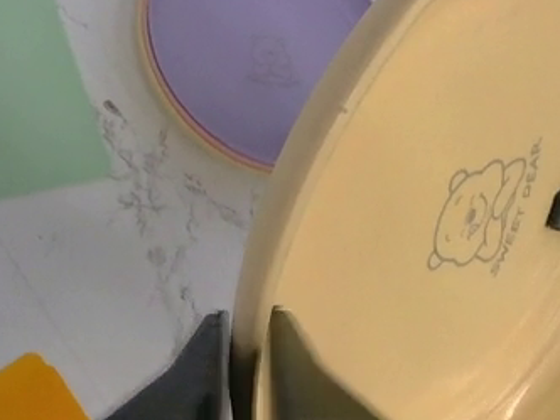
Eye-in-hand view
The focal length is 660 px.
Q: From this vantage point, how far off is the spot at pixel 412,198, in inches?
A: 6.7 in
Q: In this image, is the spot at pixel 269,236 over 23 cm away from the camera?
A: No
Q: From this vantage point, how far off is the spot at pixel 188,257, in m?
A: 0.444 m
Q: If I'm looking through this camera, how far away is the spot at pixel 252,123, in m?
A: 0.489 m
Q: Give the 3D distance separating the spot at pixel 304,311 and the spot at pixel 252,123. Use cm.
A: 35.0 cm
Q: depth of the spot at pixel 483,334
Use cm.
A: 21.6 cm
